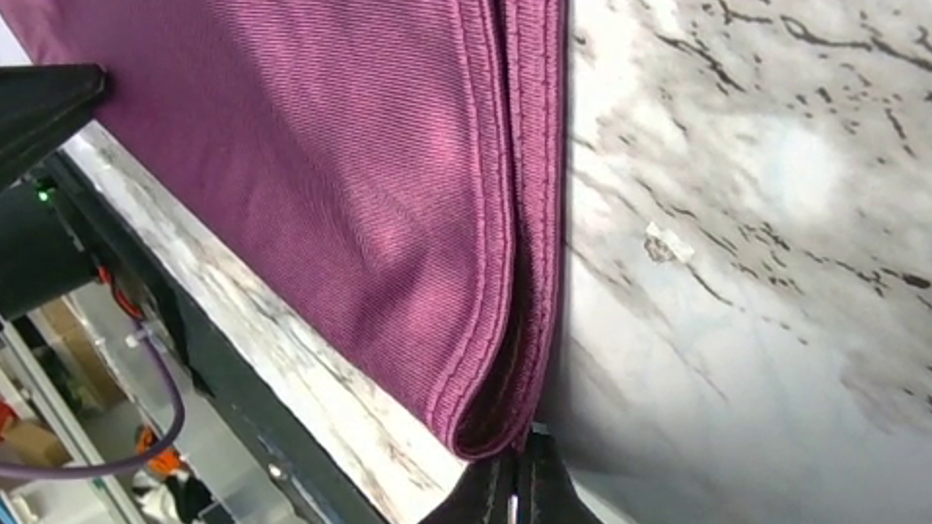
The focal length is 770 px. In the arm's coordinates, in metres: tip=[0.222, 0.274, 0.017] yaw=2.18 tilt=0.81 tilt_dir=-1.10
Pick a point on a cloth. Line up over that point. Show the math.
Cloth: at (329, 53)
Where the gripper would land: (537, 441)
Error right in the picture ≈ -0.038 m
Error up in the picture ≈ 0.068 m
Picture right, in the arm's axes = (cos(yaw), sin(yaw)) = (cos(2.18), sin(2.18)) = (-0.572, 0.820)
Picture up, in the arm's axes = (-sin(yaw), cos(yaw)) = (-0.820, -0.572)
Move = error right × picture right + error up × picture up = -0.038 × (-0.572, 0.820) + 0.068 × (-0.820, -0.572) = (-0.034, -0.070) m
Target = tip + move = (0.222, 0.274) + (-0.034, -0.070) = (0.188, 0.204) m
Distance to move = √((-0.034)² + (-0.070)²) = 0.078 m
Lined up already (within 0.02 m)? 0.078 ≥ 0.02, so no
